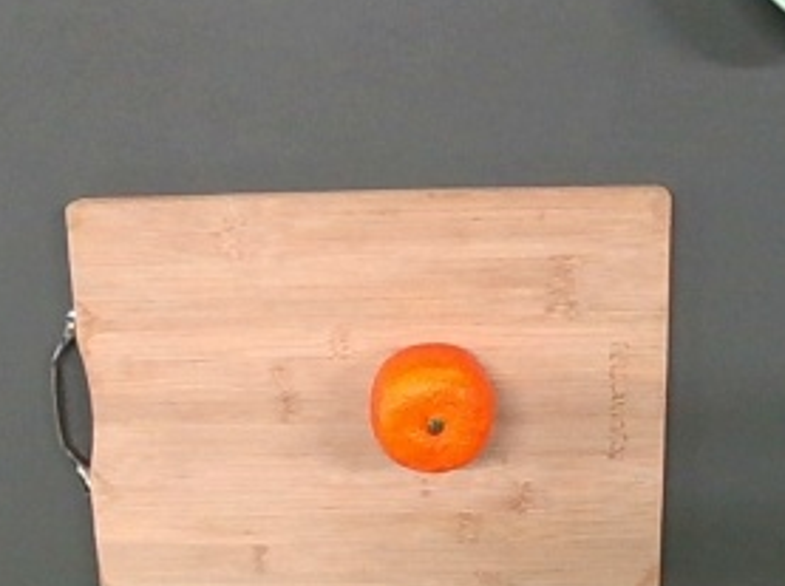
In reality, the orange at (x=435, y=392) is 6.5 centimetres wide.
